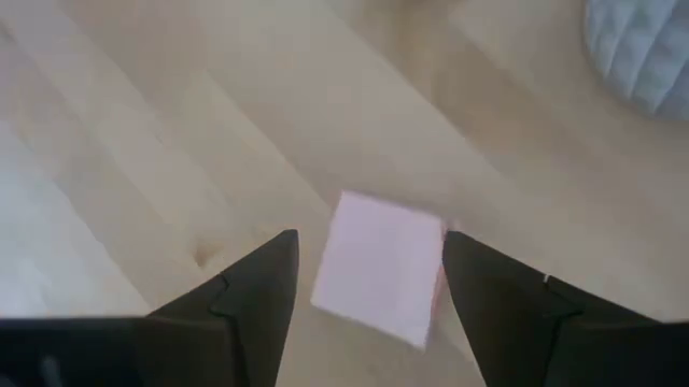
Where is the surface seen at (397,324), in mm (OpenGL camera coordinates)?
(33, -77, -208)

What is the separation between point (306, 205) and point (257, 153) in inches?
1.99

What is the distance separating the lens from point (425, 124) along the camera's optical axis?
8.78 inches

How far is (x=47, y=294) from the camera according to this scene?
262 mm

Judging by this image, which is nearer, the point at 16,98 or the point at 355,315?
the point at 355,315

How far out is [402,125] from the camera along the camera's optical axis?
0.740 ft

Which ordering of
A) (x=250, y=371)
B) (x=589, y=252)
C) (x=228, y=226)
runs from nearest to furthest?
(x=250, y=371) → (x=589, y=252) → (x=228, y=226)

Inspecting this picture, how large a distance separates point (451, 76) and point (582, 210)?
0.112m

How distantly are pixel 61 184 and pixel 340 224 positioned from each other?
0.726ft

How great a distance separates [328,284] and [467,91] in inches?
5.93

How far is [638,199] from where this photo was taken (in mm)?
199

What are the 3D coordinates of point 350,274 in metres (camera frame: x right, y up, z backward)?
(0.005, -0.050, -0.218)

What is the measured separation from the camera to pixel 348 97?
233 mm

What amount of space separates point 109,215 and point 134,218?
2.1 centimetres

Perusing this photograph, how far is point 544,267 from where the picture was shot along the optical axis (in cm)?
20.5

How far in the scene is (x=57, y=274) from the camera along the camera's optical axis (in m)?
0.262

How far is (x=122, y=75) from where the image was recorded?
0.867 feet

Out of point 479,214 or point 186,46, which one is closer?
point 479,214

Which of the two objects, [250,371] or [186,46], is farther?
[186,46]

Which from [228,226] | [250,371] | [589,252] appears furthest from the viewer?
[228,226]

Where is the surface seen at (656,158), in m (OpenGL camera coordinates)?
(0.181, 0.021, -0.199)

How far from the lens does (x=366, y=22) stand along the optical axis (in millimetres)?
235

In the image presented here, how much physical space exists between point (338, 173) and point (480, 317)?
0.515 feet
